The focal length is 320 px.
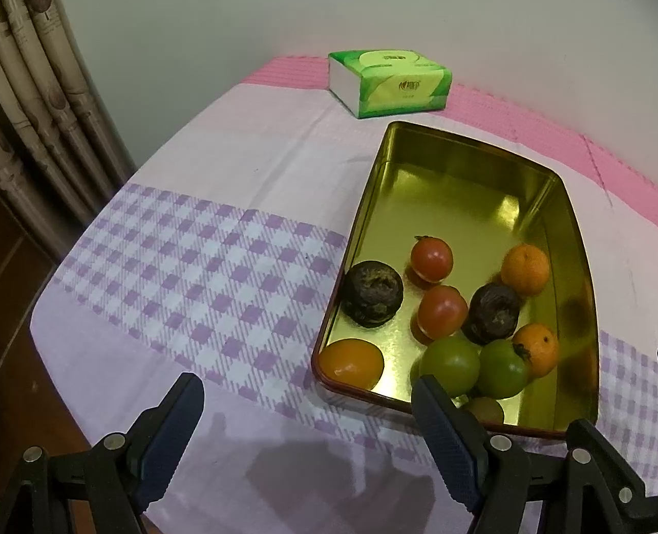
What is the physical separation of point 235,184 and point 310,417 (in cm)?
21.4

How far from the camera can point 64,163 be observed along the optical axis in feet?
2.149

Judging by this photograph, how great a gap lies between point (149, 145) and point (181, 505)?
3.260 feet

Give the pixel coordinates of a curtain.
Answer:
(23, 98)

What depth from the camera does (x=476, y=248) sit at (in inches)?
9.43

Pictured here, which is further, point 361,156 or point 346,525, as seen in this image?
point 361,156

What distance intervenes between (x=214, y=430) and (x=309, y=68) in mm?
516

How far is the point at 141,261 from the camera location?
23.4 centimetres

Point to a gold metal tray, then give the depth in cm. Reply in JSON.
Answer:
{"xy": [458, 191], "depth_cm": 27.6}

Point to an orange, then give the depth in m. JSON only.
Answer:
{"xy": [526, 270], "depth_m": 0.199}

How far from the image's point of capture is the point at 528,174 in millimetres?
248

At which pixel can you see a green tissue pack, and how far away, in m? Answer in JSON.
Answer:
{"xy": [389, 83], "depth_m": 0.314}

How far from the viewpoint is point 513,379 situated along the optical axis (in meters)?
0.153

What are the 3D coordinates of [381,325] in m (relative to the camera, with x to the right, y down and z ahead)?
(0.034, 0.037, 0.201)

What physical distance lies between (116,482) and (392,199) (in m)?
0.266

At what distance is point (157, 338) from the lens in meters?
0.196

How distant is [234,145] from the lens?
31.9 cm

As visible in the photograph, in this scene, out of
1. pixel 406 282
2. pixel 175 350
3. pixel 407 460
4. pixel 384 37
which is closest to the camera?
pixel 407 460

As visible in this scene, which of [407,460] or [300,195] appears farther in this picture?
[300,195]

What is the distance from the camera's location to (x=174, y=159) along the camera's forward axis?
12.26 inches

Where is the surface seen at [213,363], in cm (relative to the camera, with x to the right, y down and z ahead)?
(-7.5, 6.3, 18.8)
